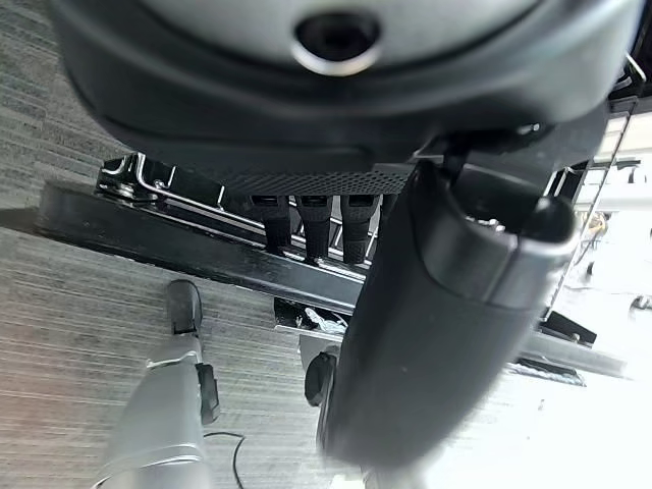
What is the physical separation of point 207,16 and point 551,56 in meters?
0.045

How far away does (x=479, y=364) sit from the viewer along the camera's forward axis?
6.2 cm

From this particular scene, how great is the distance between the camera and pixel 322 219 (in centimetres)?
16.1

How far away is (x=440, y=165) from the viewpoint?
0.056 meters

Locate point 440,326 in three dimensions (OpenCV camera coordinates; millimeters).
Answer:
(19, 13, 60)

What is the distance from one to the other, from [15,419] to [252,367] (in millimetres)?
503

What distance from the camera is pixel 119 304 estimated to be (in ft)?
2.224

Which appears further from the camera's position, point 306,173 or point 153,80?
point 306,173

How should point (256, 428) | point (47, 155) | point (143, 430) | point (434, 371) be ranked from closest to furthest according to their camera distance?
point (434, 371) < point (143, 430) < point (47, 155) < point (256, 428)

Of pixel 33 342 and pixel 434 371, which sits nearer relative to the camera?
pixel 434 371

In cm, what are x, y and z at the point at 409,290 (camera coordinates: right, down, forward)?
(1.3, 0.6, 5.8)

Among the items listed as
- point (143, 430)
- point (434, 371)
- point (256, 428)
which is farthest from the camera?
point (256, 428)

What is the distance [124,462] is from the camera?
0.969 ft

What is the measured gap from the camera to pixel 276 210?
145 mm

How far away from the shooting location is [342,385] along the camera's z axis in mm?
83

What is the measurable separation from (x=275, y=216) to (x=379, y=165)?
0.095 m

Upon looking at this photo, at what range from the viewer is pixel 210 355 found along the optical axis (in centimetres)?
77.0

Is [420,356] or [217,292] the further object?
[217,292]

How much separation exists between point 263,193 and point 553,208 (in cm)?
7.7

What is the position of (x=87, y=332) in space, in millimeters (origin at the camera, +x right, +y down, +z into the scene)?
(-550, 162, 668)

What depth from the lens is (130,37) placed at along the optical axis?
4.1 cm

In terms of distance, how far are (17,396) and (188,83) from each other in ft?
3.133

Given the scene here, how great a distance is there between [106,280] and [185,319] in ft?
0.612
